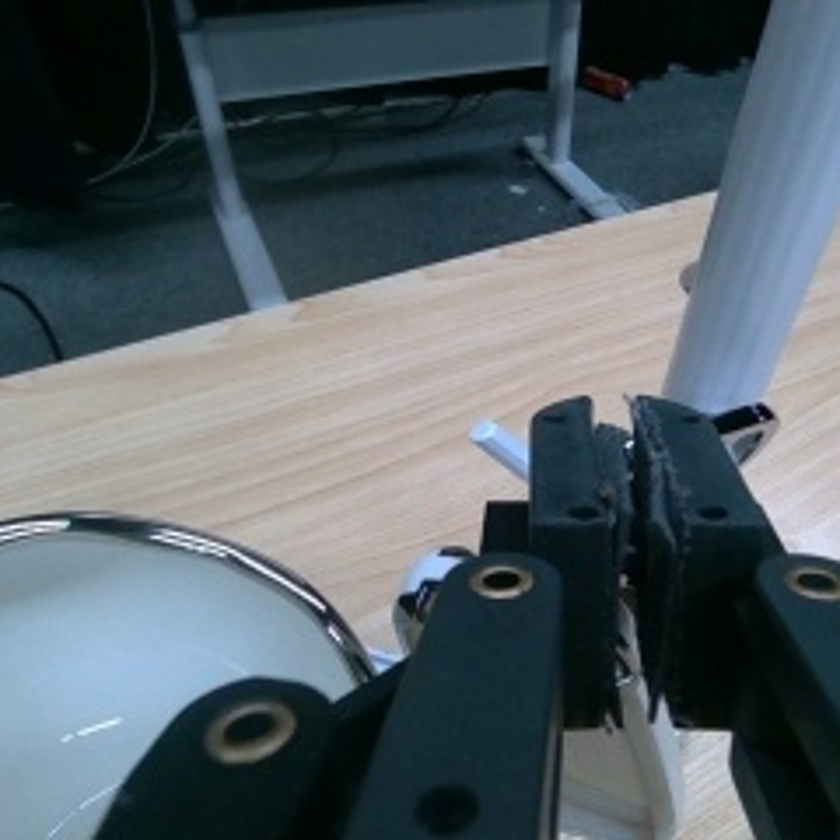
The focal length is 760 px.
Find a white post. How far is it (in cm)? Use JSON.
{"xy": [834, 43], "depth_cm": 10.0}
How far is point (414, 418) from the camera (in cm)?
33.6
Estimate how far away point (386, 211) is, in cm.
161.6
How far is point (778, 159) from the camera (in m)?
0.110
